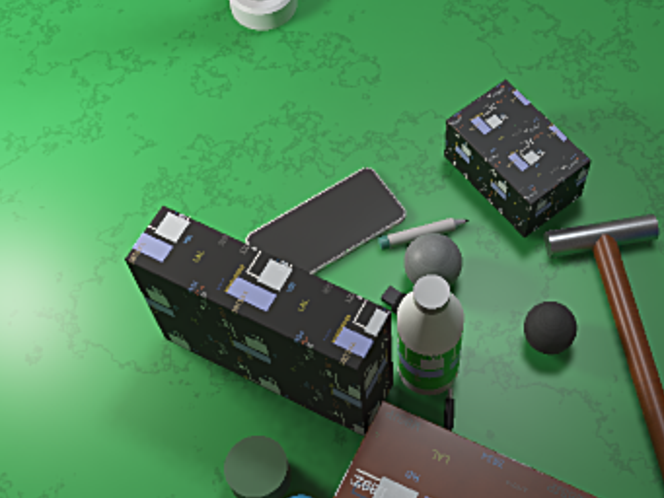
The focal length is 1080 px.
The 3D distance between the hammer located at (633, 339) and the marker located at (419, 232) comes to 0.234 meters.
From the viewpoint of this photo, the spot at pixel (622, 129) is 1.130 meters away.
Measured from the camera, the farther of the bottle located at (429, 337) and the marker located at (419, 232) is the marker.
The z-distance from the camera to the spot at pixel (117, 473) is 0.994 meters.
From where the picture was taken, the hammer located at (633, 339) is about 0.993 meters away.
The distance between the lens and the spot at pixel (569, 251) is 1.049 meters.
